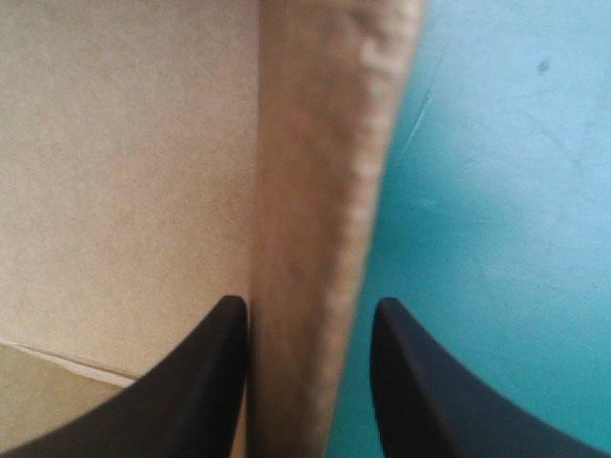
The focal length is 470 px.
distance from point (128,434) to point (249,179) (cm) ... 11.2
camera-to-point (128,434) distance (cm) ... 6.3
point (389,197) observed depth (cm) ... 17.1
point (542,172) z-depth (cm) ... 16.0
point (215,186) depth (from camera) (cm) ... 17.1
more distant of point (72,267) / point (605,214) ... point (72,267)
